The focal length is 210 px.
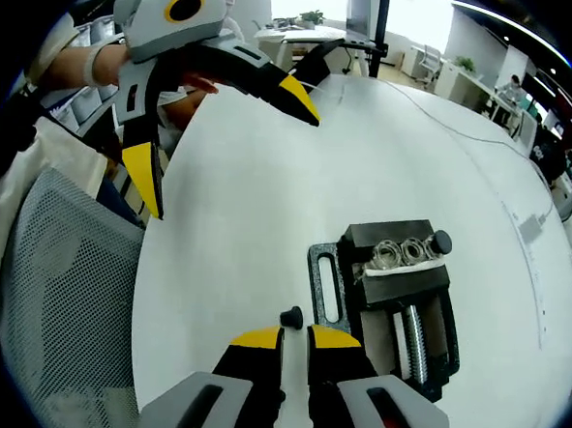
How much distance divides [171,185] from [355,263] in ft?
0.760

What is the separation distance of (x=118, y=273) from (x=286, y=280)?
0.190 metres

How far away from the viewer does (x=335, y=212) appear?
0.206m

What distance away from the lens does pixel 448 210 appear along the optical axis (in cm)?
20.7

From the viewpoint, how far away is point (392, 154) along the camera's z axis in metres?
0.262

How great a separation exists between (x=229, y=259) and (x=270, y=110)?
0.269m

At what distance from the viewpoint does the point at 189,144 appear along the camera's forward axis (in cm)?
28.3

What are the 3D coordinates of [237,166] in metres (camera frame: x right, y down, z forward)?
(-0.060, -0.059, 0.246)

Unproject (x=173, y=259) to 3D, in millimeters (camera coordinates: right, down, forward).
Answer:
(-112, 43, 179)

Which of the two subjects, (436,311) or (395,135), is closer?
(436,311)

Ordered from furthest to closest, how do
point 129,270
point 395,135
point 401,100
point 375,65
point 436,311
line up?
1. point 375,65
2. point 401,100
3. point 395,135
4. point 129,270
5. point 436,311

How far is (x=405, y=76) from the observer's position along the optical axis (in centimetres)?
290.6

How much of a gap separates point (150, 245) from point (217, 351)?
132mm

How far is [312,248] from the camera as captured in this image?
17.8cm

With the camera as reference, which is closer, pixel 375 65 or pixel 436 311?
pixel 436 311

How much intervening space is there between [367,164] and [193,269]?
0.236 m

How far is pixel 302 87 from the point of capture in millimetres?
147

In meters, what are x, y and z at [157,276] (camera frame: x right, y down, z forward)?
(-0.129, 0.060, 0.169)

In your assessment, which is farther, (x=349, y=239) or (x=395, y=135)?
(x=395, y=135)

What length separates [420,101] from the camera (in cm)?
40.3

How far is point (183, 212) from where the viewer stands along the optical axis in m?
0.211

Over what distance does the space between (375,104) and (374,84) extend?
0.155 metres

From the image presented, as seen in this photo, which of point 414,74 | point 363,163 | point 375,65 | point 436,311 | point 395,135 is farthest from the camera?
point 414,74
